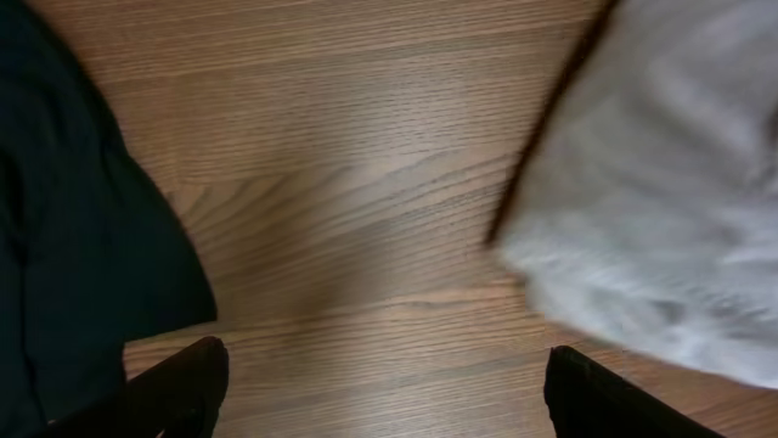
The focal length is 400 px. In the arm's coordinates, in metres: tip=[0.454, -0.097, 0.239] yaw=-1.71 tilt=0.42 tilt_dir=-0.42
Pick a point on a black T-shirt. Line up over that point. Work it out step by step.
Black T-shirt: pixel (73, 231)
Spot straight below the gripper: (354, 243)
Gap right in the image ~ -0.215 m
Gap up in the image ~ 0.011 m
Image right, in the arm's axes = (cos(yaw), sin(yaw)) = (cos(-1.71), sin(-1.71)) = (-0.139, -0.990)
Image up, in the arm's axes = (-sin(yaw), cos(yaw)) = (0.990, -0.139)
Move = gap right * image right + gap up * image up = -0.215 * (-0.139, -0.990) + 0.011 * (0.990, -0.139) = (0.041, 0.211) m
Goal = tip + move = (0.454, -0.097) + (0.041, 0.211) = (0.495, 0.114) m
Length of the move = sqrt(0.041**2 + 0.211**2) = 0.215 m
Lined up already (within 0.02 m)? 0.215 >= 0.02, so no
